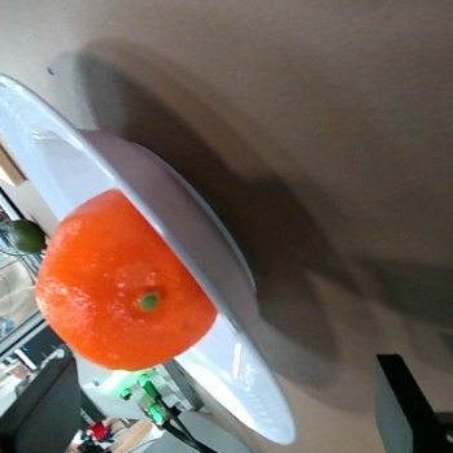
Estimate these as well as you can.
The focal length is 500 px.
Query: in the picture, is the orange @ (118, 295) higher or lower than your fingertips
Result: higher
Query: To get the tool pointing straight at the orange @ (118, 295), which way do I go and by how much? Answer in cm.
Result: left by 3.9 centimeters and up by 1.8 centimeters
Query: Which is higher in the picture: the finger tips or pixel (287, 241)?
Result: pixel (287, 241)
